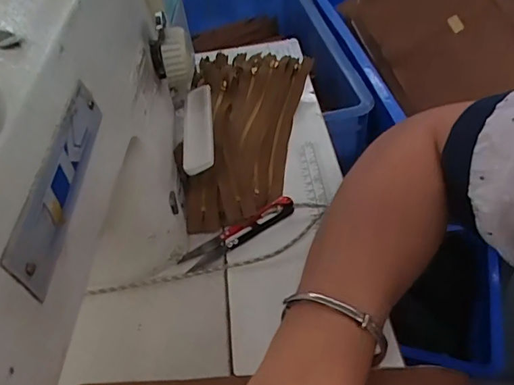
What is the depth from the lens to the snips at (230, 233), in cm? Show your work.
Edges: (179, 263), (288, 196)
Real size parallel to the image plane ~ 10.5 cm
Size in the image = sqrt((288 - 179)**2 + (263 - 196)**2) = 128 px
Focal length ~ 480 px
Depth = focal length * real size / size in the image = 480 * 10.5 / 128 = 39.4 cm
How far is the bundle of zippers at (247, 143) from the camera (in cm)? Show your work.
Edges: (239, 53), (223, 228)
Real size parallel to the image plane ~ 17.7 cm
Size in the image = sqrt((239 - 223)**2 + (228 - 53)**2) = 176 px
Depth = focal length * real size / size in the image = 480 * 17.7 / 176 = 48.3 cm
